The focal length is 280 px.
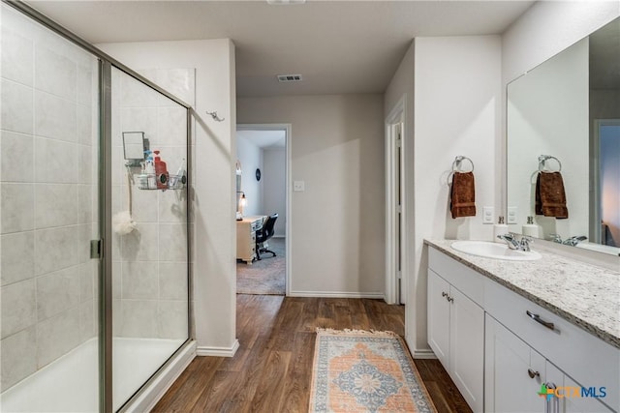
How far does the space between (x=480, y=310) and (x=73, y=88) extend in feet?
8.12

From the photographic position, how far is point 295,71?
2.62 metres

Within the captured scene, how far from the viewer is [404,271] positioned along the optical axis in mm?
2588

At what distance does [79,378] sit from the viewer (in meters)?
1.49

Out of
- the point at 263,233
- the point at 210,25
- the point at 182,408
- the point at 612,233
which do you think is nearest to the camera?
the point at 612,233

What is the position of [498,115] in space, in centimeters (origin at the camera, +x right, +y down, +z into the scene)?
(135, -65, 201)

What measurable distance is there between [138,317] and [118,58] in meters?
1.95

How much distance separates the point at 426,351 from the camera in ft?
6.77

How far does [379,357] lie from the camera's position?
2.05 m

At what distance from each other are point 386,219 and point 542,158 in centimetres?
161

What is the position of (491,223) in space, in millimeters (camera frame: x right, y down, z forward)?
(1319, 127, 2039)

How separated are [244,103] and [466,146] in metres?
2.46

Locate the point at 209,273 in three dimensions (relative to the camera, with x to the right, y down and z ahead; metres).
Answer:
(-0.76, 0.50, 2.12)

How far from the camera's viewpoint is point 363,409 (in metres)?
1.54

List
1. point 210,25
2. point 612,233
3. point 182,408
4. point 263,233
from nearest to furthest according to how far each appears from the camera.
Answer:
point 612,233 < point 182,408 < point 210,25 < point 263,233

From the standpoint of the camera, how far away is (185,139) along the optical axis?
2.08 metres

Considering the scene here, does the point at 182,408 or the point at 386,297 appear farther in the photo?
the point at 386,297

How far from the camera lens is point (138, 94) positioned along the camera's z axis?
6.04 ft

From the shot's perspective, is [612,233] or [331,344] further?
[331,344]

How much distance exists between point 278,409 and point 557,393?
129cm

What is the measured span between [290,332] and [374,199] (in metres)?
1.69

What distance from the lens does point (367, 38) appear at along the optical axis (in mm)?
2062

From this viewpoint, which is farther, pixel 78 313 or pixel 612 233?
pixel 78 313
